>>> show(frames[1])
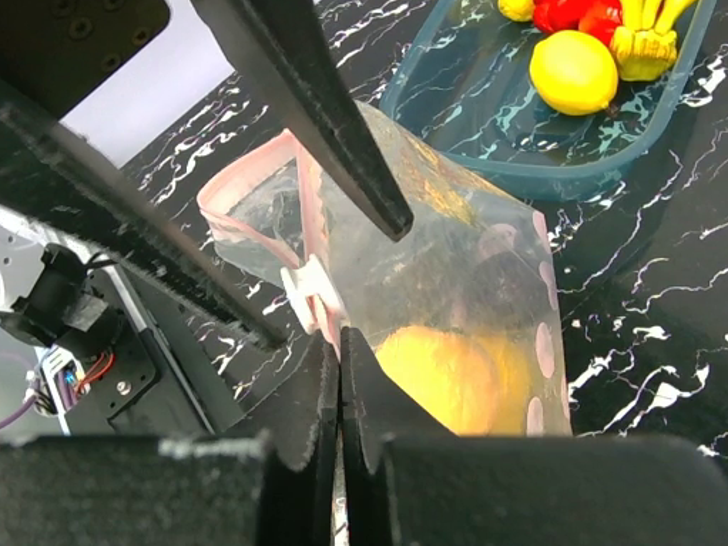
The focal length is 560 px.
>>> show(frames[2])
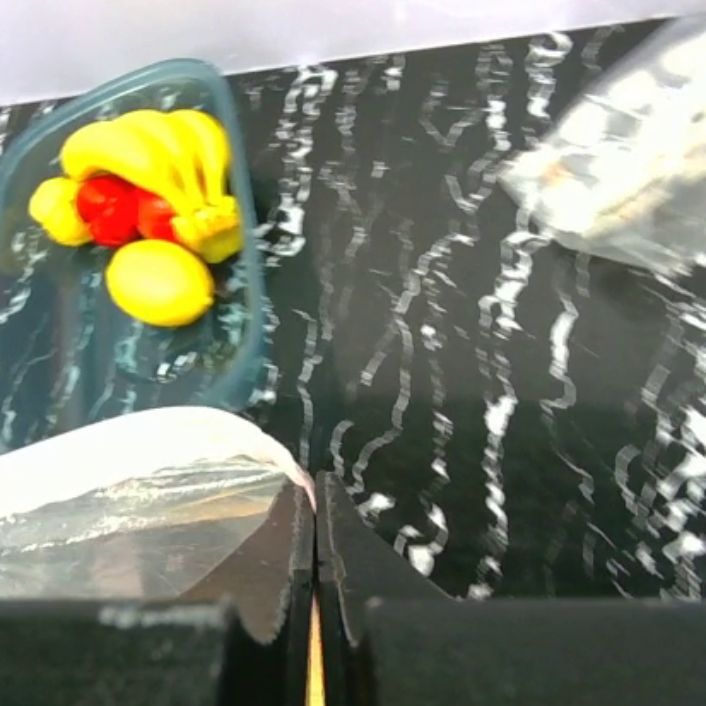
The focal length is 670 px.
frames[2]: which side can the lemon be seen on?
left
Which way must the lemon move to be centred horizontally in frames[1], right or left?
left
